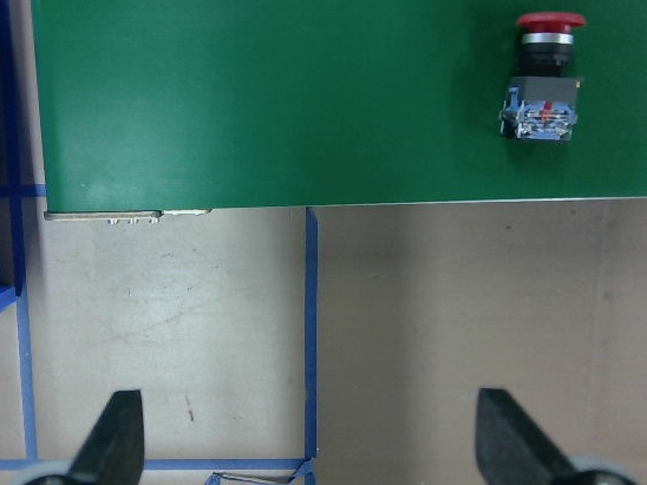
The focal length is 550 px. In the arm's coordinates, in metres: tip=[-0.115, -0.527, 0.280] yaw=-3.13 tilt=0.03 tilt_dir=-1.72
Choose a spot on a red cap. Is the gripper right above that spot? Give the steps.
Red cap: at (548, 21)
Spot straight below the gripper: (288, 246)
Error right in the image ≈ 0.164 m
Error up in the image ≈ 0.154 m
Image right, in the arm's axes = (cos(yaw), sin(yaw)) = (cos(-3.13), sin(-3.13)) = (-1.000, -0.012)
Image up, in the arm's axes = (-sin(yaw), cos(yaw)) = (0.012, -1.000)
Move = error right × image right + error up × image up = 0.164 × (-1.000, -0.012) + 0.154 × (0.012, -1.000) = (-0.162, -0.156) m
New position = tip + move = (-0.115, -0.527) + (-0.162, -0.156) = (-0.277, -0.683) m
Distance to move = √((-0.162)² + (-0.156)²) = 0.225 m
Lined up (within 0.02 m)? 0.225 ≥ 0.02, so no
